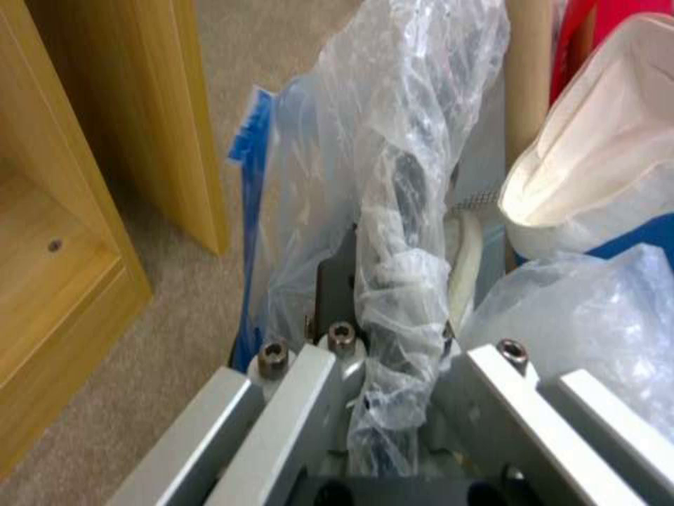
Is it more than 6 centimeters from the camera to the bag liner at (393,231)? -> yes
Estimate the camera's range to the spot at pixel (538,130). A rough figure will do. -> about 13 centimeters
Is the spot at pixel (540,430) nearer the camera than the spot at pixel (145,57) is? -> yes
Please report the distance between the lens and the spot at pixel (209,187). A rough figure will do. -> about 46 centimeters
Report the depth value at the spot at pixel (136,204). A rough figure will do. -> about 56 centimeters
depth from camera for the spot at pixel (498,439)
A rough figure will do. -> about 8 centimeters
